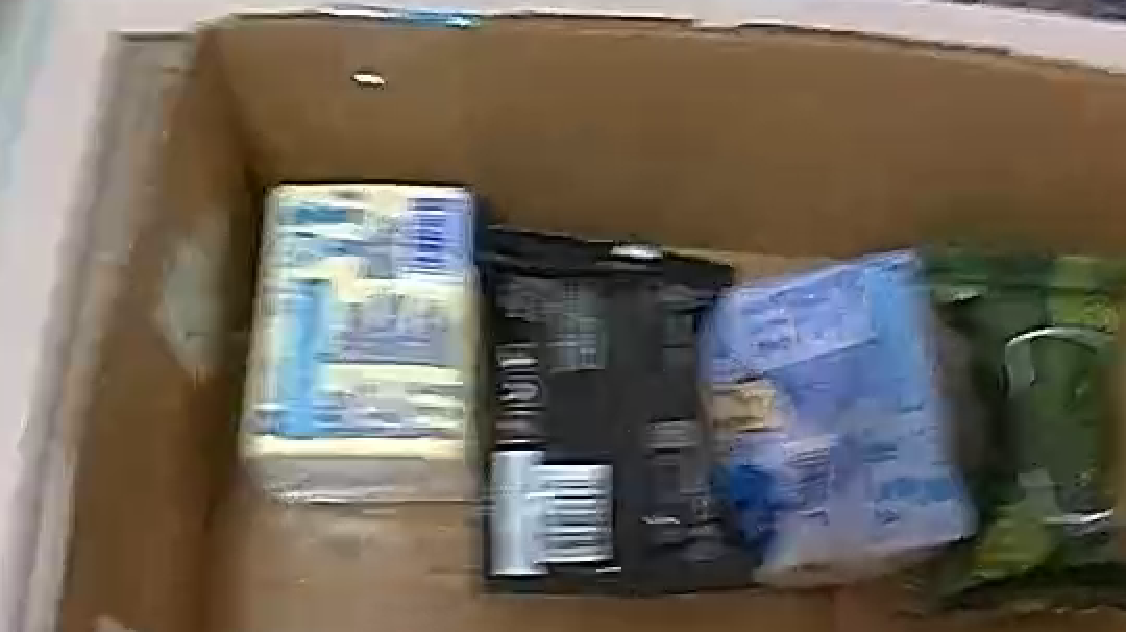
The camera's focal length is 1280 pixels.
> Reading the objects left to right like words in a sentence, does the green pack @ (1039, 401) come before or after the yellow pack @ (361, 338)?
after
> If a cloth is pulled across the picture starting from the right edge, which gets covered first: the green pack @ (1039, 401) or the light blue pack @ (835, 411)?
the green pack
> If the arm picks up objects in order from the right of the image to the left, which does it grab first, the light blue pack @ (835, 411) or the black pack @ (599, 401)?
the light blue pack
